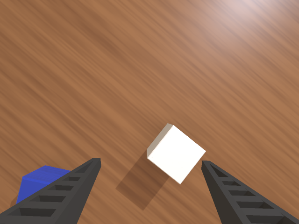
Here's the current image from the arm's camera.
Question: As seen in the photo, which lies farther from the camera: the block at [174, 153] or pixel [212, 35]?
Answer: Pixel [212, 35] is deeper.

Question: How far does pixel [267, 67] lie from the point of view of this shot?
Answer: Close to 7 inches.

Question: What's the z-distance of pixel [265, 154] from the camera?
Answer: That's 7 inches.

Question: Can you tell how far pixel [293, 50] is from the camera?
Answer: Estimated at 8 inches.

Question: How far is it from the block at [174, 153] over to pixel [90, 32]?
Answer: That's roughly 6 inches.

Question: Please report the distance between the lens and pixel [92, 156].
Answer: Approximately 7 inches.

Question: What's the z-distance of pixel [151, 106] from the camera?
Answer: That's 7 inches.

